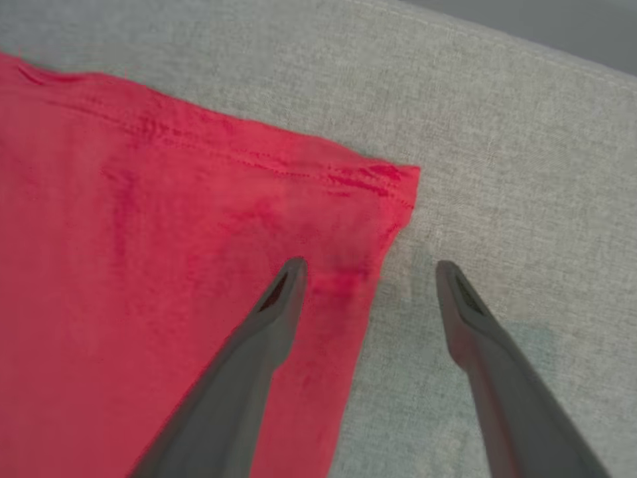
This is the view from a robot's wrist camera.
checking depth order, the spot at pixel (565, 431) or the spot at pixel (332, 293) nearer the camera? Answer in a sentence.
Depth-wise, of the spot at pixel (565, 431) and the spot at pixel (332, 293), the nearer is the spot at pixel (565, 431).
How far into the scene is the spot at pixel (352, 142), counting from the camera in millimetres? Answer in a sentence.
The range from the camera to the spot at pixel (352, 142) is 151 millimetres.
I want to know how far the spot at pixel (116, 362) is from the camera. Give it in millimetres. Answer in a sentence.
The spot at pixel (116, 362) lies at roughly 153 millimetres from the camera.
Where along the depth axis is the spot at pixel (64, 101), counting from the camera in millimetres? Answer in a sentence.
The spot at pixel (64, 101) sits 157 millimetres from the camera.
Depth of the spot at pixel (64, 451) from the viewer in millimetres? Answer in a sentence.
The spot at pixel (64, 451) appears at a camera distance of 157 millimetres.
